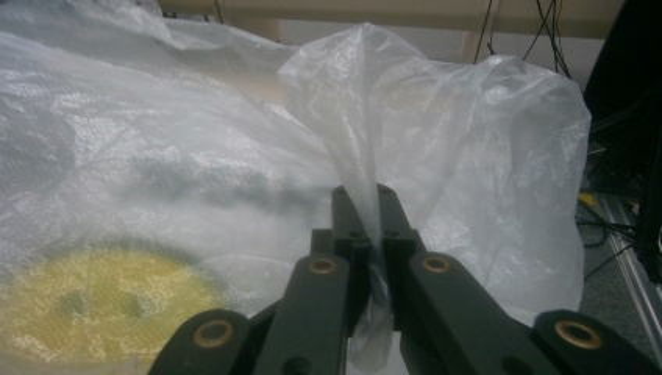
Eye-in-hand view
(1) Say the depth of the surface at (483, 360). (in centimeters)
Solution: 4.8
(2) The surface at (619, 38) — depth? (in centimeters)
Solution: 95.9
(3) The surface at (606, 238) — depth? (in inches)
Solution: 41.2
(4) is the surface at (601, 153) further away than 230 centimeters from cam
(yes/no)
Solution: No.
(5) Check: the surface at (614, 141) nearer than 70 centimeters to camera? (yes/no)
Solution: No.
